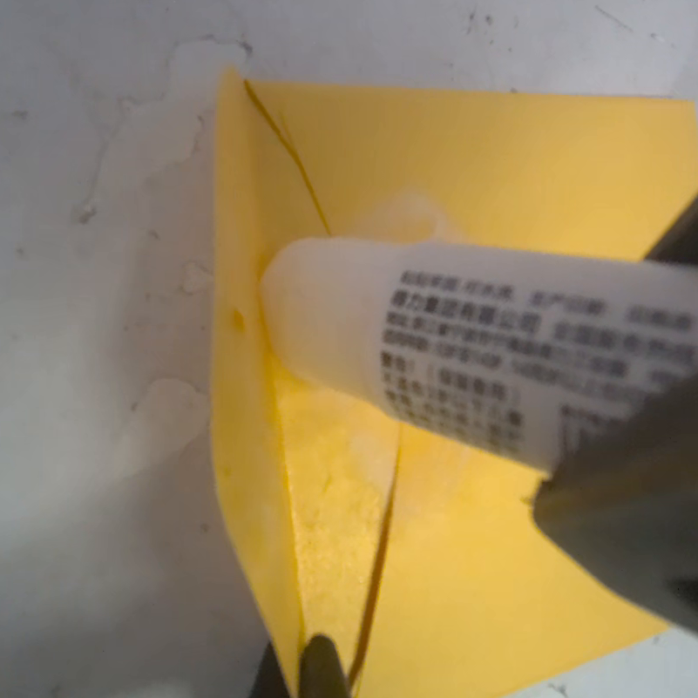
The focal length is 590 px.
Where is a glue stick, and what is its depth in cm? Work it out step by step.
Pixel: (512, 351)
Edge pixels: (525, 463), (546, 253)
Size in the image = √((546 − 525)² + (463 − 253)²) = 211 px
Real size ≈ 2.3 cm
Depth = focal length × real size / size in the image = 590 × 2.3 / 211 = 6.4 cm
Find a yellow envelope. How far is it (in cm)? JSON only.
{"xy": [553, 173], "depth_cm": 12.2}
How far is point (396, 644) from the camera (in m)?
0.106
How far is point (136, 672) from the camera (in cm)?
9.0
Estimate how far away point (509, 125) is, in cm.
11.8
